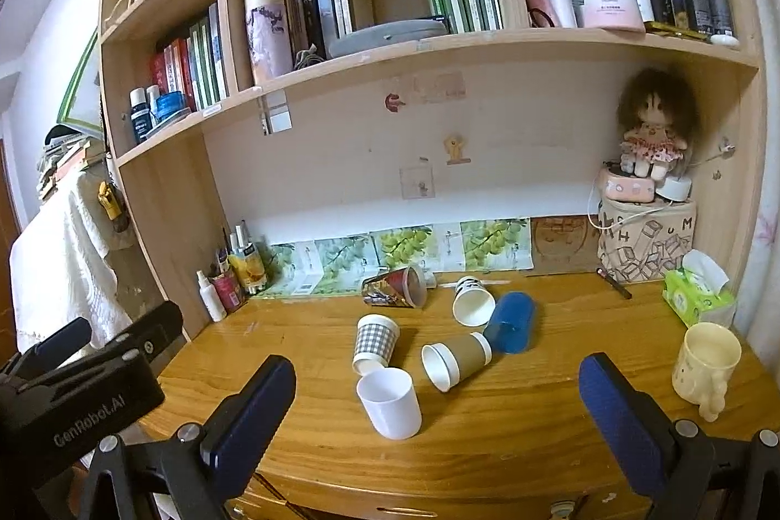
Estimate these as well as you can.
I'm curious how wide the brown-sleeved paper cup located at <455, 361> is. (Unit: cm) ~6 centimetres
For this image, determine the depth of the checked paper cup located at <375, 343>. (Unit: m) ~0.50 metres
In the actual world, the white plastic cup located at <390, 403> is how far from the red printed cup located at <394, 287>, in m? ~0.29 metres
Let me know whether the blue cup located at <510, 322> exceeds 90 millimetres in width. nope
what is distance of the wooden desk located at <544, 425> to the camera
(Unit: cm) ~38 centimetres
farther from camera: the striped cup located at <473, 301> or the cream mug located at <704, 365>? the striped cup
